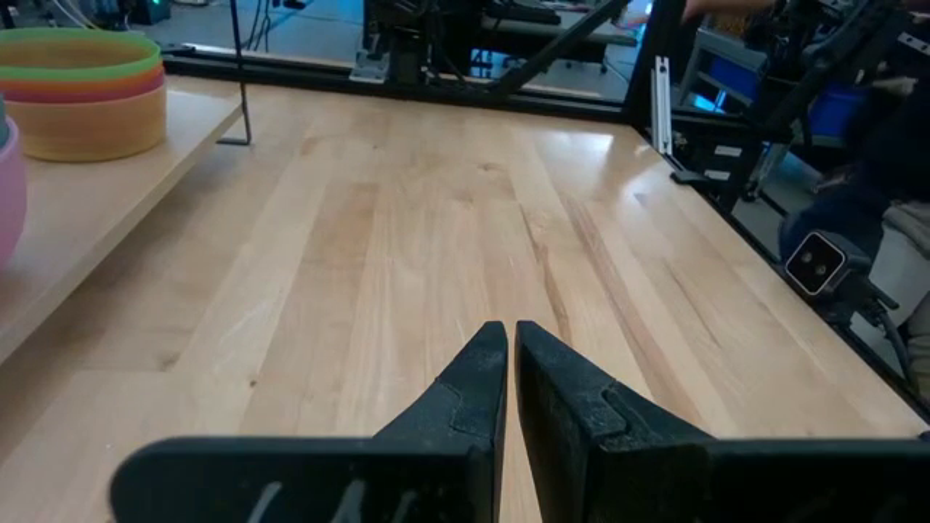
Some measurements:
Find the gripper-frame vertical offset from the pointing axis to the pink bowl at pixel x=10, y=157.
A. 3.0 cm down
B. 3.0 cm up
B
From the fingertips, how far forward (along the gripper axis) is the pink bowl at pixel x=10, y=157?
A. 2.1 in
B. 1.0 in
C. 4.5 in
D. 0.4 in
C
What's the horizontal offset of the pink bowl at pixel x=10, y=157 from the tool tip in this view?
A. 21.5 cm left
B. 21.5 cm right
A
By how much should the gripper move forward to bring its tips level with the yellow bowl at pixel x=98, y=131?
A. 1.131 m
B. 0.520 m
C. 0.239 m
C
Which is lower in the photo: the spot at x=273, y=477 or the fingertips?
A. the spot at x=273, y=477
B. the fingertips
A
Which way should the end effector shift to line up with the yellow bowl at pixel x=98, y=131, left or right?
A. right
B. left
B
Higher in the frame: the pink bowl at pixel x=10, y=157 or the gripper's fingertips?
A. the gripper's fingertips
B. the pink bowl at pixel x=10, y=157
B
